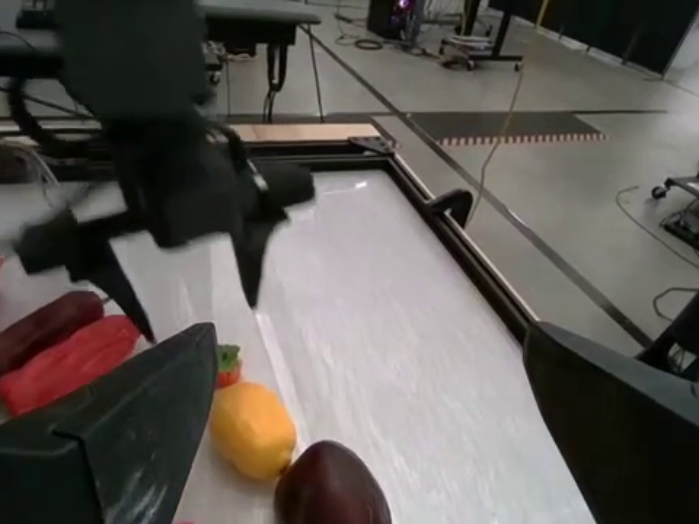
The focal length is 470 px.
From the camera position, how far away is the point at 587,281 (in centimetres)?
212.4

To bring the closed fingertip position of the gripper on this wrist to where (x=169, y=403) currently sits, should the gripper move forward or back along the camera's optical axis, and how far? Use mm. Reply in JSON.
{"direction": "back", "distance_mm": 30}

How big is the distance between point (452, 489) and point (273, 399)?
14.9 centimetres

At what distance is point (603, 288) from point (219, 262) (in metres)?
2.028

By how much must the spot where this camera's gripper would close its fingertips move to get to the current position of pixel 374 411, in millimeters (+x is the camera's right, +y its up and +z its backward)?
(16, -105, -285)

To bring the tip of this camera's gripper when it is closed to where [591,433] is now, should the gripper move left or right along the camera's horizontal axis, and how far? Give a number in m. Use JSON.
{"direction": "right", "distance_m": 0.038}

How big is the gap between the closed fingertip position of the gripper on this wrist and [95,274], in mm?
219

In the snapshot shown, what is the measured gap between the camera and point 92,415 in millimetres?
63

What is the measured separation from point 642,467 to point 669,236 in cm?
297.9

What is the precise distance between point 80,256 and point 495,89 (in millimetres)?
4454

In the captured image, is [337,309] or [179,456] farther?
[337,309]

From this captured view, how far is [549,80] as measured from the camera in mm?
4657

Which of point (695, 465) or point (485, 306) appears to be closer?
point (695, 465)

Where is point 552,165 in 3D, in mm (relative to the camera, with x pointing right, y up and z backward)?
(1301, 622, -3093)

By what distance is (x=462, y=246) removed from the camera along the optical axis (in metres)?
0.587

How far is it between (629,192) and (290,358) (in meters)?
3.080

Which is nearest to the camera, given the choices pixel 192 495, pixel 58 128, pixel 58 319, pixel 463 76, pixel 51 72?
pixel 192 495

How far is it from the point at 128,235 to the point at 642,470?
0.890 feet

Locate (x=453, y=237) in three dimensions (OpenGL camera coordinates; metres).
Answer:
(0.130, 0.030, -0.600)

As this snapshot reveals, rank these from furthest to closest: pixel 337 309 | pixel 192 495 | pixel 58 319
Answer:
1. pixel 337 309
2. pixel 58 319
3. pixel 192 495

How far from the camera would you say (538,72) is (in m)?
4.899

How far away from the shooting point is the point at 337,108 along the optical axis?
3305mm

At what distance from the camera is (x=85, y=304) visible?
390 mm

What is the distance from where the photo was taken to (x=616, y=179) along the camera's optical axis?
304.4 cm

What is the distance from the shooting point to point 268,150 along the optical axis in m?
0.723

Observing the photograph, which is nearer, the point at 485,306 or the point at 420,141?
the point at 485,306

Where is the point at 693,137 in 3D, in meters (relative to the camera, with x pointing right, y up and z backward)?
(2.767, 1.002, -3.910)
